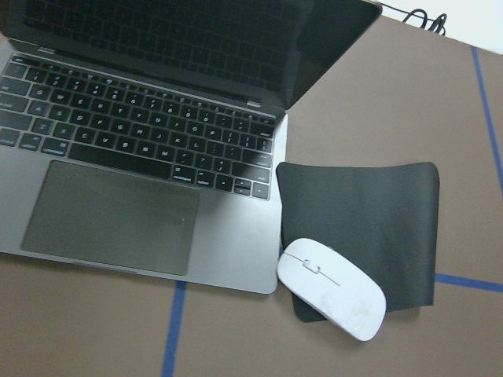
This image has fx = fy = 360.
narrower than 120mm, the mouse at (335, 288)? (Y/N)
Y
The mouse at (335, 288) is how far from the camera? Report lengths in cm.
The mouse at (335, 288) sits about 34.8cm away.
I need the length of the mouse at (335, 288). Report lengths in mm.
It's 115mm long.
